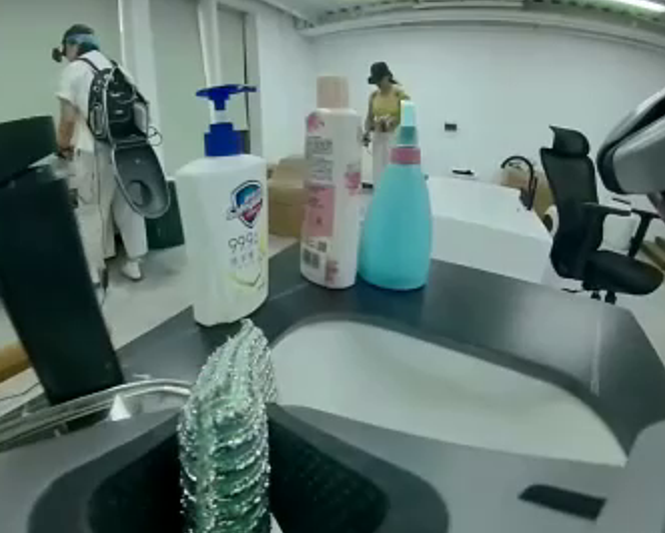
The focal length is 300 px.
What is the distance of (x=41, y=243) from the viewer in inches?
3.67

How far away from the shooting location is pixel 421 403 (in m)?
0.24

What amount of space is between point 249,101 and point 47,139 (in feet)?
13.97

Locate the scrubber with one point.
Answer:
[229, 511]

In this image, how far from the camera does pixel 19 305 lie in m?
0.09

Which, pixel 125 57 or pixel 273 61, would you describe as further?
pixel 273 61

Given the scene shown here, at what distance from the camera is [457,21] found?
3.49 meters

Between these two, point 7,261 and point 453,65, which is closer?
point 7,261

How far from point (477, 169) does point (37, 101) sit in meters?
5.06

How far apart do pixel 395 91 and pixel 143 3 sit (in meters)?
2.55

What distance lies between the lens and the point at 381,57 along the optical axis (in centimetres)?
400.8

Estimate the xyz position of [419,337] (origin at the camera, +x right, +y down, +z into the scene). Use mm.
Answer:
(83, 66, 295)

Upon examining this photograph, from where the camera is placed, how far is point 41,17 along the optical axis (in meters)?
1.19

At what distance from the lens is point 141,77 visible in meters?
2.09

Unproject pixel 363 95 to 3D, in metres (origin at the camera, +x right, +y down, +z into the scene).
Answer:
(0.581, -2.527, 4.322)

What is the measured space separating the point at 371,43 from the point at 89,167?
4.29 metres

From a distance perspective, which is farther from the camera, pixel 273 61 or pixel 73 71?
pixel 273 61

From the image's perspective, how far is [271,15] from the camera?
3.40 metres
